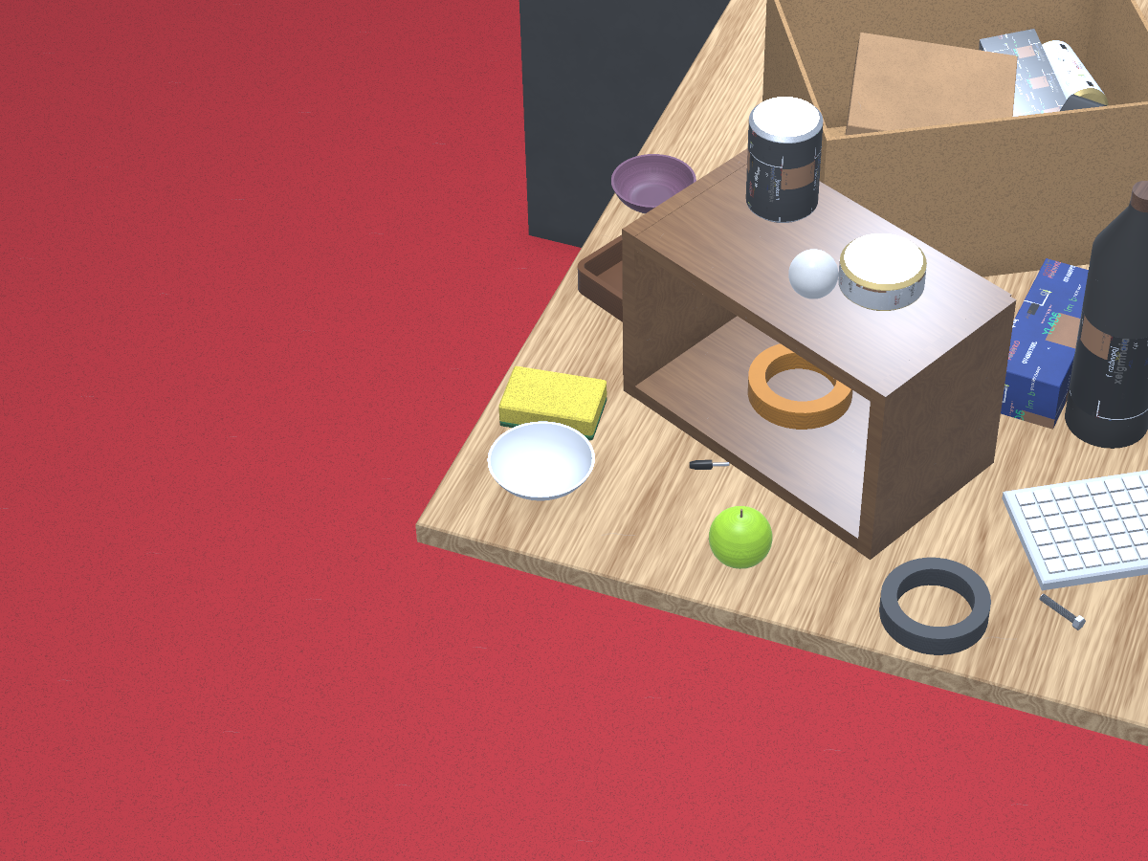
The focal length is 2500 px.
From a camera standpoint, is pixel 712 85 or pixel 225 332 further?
pixel 225 332

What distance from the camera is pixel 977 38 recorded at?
296.6 centimetres

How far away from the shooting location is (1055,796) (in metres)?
3.422

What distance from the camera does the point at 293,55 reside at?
4.685 m

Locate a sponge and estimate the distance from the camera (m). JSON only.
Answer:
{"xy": [553, 400], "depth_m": 2.654}

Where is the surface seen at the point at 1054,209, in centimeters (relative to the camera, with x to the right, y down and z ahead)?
(53.3, -24.4, 277.5)

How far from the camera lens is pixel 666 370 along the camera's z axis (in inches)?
106.35

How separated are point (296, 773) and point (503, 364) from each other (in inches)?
34.33

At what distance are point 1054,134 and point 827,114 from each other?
382 millimetres

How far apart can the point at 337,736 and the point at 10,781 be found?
456mm

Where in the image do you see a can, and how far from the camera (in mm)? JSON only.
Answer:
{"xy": [882, 272], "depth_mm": 2439}

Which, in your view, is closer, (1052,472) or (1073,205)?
(1052,472)

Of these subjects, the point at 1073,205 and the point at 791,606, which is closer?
the point at 791,606

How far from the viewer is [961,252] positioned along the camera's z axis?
2797 millimetres

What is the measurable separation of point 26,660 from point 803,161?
1644 mm

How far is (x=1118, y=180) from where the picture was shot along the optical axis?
2.759m

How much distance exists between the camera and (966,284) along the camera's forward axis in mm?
2477

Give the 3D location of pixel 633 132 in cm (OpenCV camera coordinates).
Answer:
(9.7, -48.2, 405.0)

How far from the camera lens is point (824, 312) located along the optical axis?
96.52 inches
